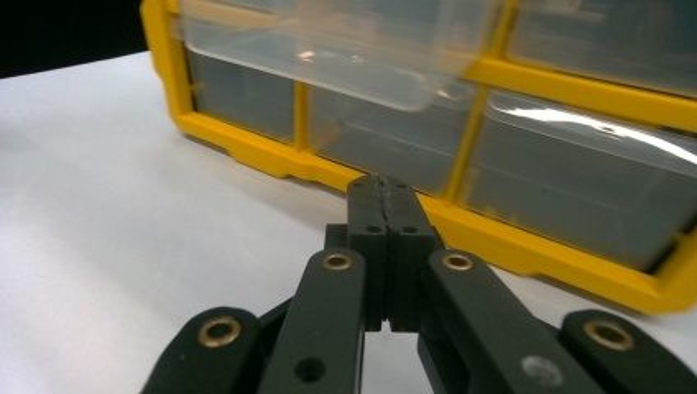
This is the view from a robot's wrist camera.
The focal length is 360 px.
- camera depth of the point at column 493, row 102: 188 mm
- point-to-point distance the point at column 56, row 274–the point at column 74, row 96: 278 mm
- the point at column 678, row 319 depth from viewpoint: 207 mm
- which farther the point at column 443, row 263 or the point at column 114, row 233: the point at column 114, row 233
